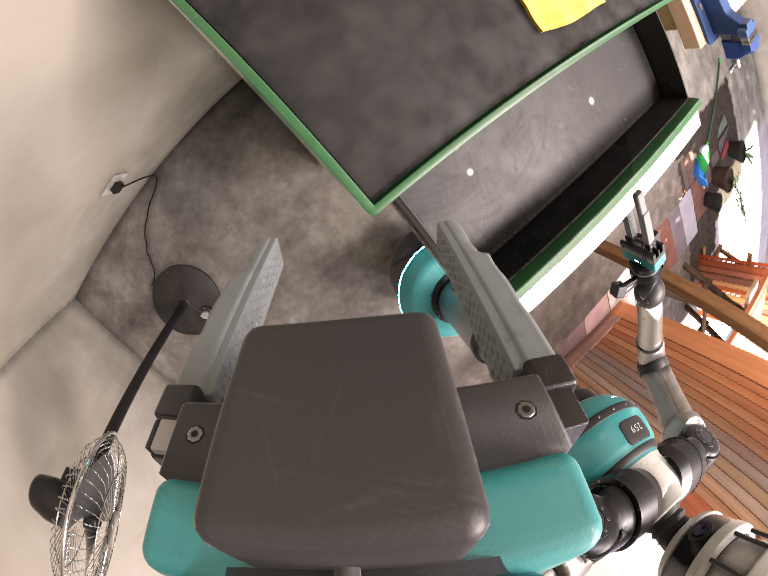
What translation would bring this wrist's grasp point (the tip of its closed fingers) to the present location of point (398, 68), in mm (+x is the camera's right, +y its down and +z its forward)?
(26, -165, 73)

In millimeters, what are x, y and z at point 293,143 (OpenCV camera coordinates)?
(-327, -523, 1084)

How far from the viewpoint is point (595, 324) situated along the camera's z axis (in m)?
1.852

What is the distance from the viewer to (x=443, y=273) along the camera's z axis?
3.209 ft

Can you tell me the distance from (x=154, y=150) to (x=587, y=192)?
117.4 cm

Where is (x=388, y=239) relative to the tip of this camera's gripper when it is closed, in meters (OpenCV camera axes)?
(0.031, -0.172, 1.150)

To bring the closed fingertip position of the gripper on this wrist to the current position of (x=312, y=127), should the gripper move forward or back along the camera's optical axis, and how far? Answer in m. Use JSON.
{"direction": "forward", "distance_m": 0.080}

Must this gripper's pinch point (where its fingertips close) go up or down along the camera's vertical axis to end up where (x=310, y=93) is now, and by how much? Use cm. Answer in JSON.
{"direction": "up", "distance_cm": 13.7}

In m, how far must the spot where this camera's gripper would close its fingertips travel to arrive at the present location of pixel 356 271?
1.180

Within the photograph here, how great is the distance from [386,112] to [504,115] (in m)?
0.233

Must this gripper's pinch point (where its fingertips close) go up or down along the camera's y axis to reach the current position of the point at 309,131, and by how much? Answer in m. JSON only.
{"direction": "up", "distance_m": 0.107}

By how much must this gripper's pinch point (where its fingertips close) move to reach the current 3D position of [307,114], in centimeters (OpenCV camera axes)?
(-5.0, -12.0, 7.4)

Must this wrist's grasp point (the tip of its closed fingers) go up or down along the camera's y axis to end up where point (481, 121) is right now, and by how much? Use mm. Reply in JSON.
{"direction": "up", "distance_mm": 128}

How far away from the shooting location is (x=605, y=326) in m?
1.778

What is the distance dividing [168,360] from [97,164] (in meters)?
1.038

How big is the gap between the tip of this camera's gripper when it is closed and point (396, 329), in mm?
123

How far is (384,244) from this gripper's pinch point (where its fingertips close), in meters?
1.165

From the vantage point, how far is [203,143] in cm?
99.9

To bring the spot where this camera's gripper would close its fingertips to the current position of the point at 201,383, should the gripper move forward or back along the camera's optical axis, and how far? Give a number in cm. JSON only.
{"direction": "back", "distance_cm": 8.6}

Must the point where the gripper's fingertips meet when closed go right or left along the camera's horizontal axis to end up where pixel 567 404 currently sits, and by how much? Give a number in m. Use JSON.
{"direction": "right", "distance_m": 0.058}
